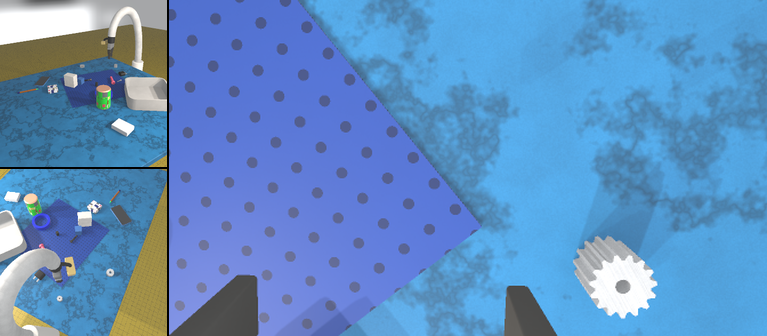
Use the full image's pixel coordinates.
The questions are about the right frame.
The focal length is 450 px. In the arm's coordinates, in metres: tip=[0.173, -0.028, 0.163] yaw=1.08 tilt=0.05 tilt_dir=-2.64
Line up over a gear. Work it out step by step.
Gear: at (609, 269)
Going straight down, the gripper lands at: (416, 201)
Error right in the picture ≈ 0.078 m
Error up in the picture ≈ -0.018 m
Picture right, in the arm's axes = (cos(yaw), sin(yaw)) = (cos(1.08), sin(1.08)) = (0.471, 0.882)
Picture up, in the arm's axes = (-sin(yaw), cos(yaw)) = (-0.882, 0.471)
Move = error right × picture right + error up × picture up = 0.078 × (0.471, 0.882) + (-0.018) × (-0.882, 0.471) = (0.053, 0.060) m
Goal = tip + move = (0.173, -0.028) + (0.053, 0.060) = (0.226, 0.032) m
Distance to move = √(0.053² + 0.060²) = 0.080 m
Lined up before the move (within 0.02 m)? 0.080 ≥ 0.02, so no
